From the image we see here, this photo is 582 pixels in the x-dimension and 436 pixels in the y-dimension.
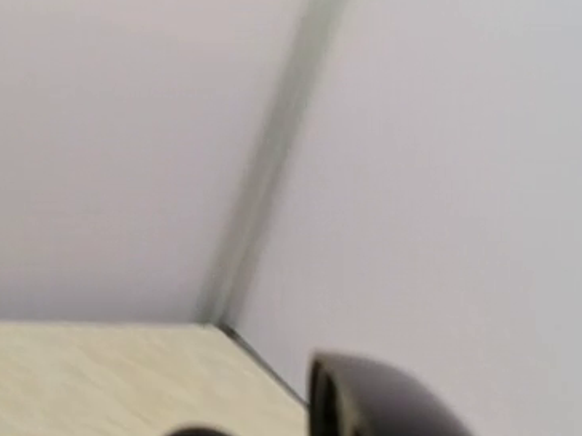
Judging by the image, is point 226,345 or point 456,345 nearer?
point 456,345

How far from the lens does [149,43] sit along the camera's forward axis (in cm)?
82.5

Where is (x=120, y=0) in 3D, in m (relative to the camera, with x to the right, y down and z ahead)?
(-0.167, -0.217, 0.785)

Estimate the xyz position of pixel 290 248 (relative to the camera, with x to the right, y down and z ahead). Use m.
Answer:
(-0.001, 0.035, 0.955)

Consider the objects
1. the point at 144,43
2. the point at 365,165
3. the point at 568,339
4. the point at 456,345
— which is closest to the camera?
the point at 568,339

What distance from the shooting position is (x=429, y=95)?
82.5 centimetres

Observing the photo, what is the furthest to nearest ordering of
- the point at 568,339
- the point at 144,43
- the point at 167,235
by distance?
the point at 167,235 → the point at 144,43 → the point at 568,339

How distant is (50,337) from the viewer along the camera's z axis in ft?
2.606

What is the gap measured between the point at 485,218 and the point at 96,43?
16.24 inches

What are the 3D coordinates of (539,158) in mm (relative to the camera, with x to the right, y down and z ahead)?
(223, -53, 724)

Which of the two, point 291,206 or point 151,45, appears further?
point 291,206

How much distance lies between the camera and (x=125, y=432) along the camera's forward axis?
684 mm

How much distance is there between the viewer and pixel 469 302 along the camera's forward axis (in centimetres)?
76.3

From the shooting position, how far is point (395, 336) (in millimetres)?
824

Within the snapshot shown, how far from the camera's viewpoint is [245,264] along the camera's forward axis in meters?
1.001

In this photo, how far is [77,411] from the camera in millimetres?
686

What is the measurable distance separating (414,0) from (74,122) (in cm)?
37.7

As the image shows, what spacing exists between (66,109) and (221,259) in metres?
0.296

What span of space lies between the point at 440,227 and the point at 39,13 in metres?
0.438

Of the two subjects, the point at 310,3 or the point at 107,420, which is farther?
the point at 310,3

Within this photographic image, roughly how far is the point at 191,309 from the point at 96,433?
357mm

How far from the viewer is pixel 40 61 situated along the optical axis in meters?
0.758

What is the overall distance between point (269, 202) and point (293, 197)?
1.42 inches
